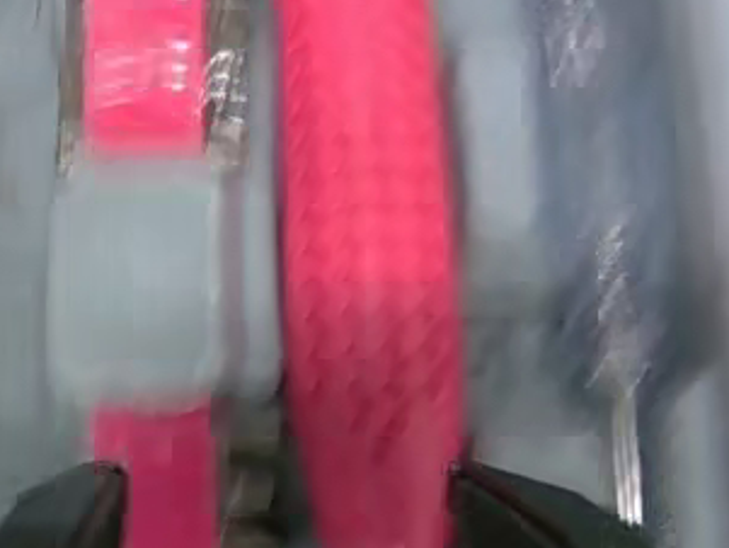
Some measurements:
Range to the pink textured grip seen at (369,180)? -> ~12.0 centimeters
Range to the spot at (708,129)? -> ~12.3 centimeters
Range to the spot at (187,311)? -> ~11.7 centimeters
